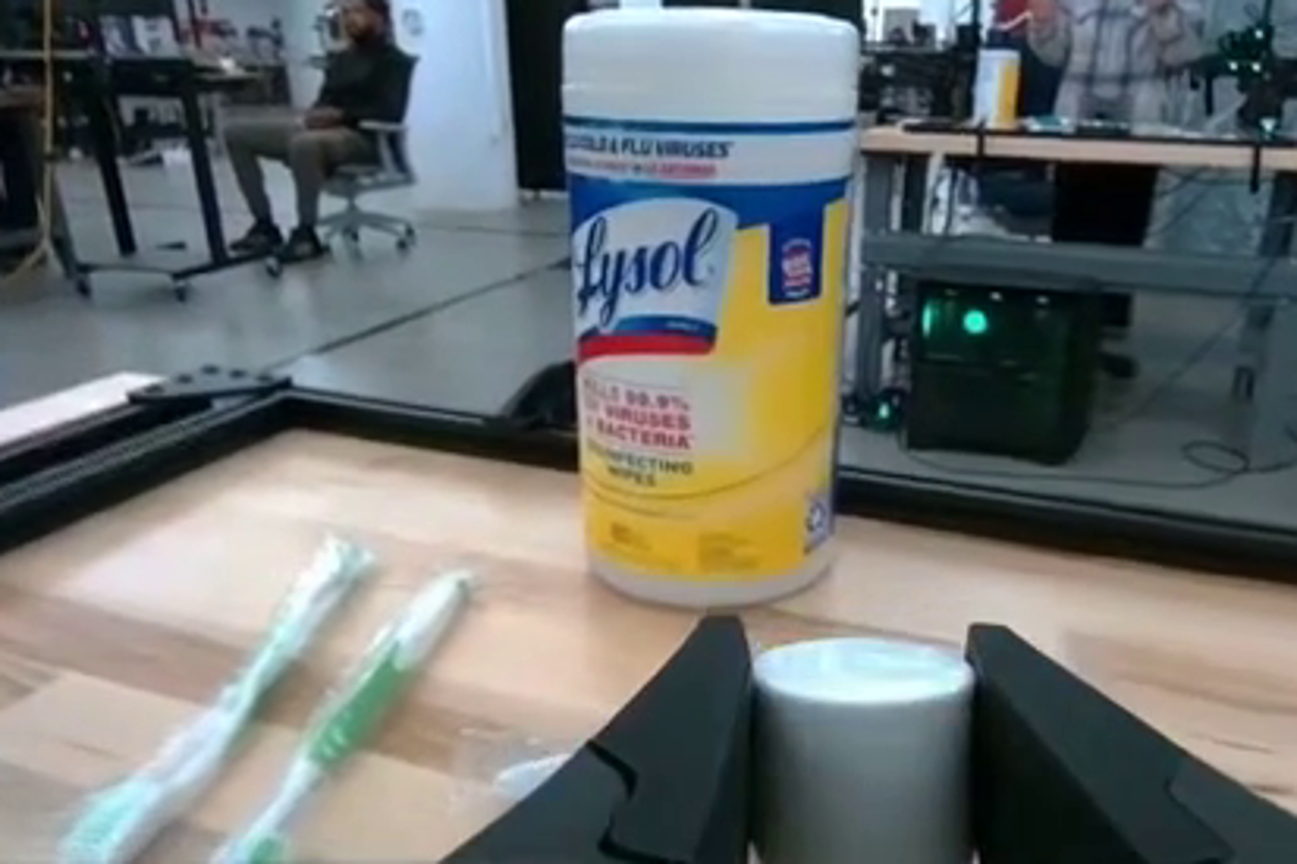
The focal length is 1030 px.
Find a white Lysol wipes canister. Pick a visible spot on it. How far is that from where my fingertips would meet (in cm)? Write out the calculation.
Where the fingertips would meet: pixel (861, 667), depth ≈ 10.9 cm
White Lysol wipes canister: pixel (708, 89), depth ≈ 32.4 cm
Ahead = object depth - fingertip depth = 32.4 - 10.9 = 21.5 cm
Right of the fingertips ≈ -2.8 cm
Down from the fingertips ≈ -14.6 cm
Total distance = sqrt(ahead^2 + right^2 + down^2) = sqrt(21.5^2 + (-2.8)^2 + (-14.6)^2) = 26.1 cm
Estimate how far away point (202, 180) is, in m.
4.646
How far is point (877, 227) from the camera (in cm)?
313.9
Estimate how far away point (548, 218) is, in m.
6.165
